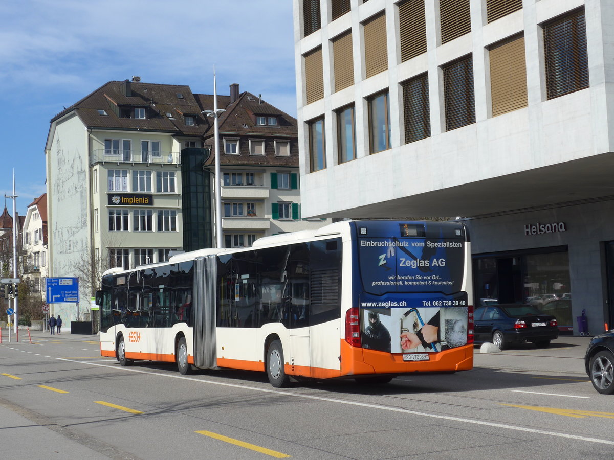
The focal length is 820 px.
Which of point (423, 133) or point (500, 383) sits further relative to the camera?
point (423, 133)

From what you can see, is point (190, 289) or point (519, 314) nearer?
point (190, 289)

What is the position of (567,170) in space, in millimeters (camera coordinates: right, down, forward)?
(7054, -1616, 22156)

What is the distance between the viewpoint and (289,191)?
79938mm

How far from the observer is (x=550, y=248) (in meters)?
30.9

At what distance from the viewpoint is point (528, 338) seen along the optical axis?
24.4 metres

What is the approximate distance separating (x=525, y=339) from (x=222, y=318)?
1067cm

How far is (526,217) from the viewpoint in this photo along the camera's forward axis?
31.9 metres

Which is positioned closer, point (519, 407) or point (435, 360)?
point (519, 407)

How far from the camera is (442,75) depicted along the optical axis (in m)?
25.8

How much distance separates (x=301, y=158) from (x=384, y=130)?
17.9 feet

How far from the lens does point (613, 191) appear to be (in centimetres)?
2691

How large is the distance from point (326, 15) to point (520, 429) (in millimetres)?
24400

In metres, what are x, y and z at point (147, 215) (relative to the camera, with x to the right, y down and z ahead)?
(-14.99, -1.32, 76.88)

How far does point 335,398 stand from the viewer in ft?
42.9

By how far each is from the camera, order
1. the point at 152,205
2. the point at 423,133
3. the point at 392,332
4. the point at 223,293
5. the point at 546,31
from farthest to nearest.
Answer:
the point at 152,205
the point at 423,133
the point at 546,31
the point at 223,293
the point at 392,332

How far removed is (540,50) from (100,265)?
57552mm

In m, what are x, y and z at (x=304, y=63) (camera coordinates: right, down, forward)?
(-0.11, -6.68, 32.78)

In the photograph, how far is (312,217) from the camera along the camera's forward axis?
3319 cm

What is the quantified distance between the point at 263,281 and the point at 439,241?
12.3 ft

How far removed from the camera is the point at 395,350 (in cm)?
1334

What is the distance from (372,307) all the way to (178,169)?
2658 inches

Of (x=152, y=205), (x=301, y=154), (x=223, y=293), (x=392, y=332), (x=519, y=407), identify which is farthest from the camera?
(x=152, y=205)
